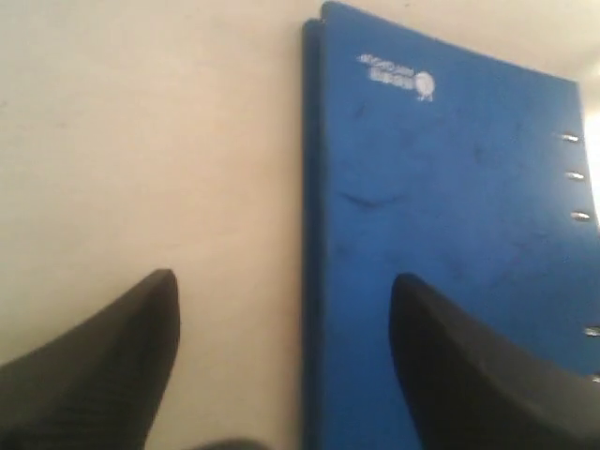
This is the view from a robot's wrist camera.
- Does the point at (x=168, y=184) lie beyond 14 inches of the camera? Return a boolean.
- False
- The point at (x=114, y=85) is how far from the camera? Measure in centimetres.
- 14.4 centimetres.
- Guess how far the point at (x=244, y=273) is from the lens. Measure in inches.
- 5.9 inches.
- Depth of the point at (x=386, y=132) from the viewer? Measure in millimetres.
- 178 millimetres.
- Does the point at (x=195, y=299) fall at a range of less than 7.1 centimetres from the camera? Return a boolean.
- False
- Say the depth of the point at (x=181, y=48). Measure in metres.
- 0.158 metres.
